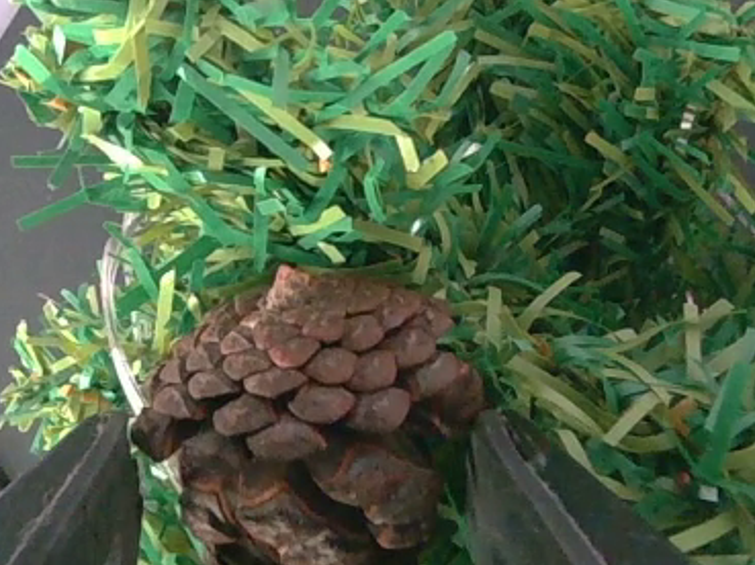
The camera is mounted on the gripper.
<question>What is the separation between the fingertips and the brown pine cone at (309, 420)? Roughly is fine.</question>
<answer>1 cm</answer>
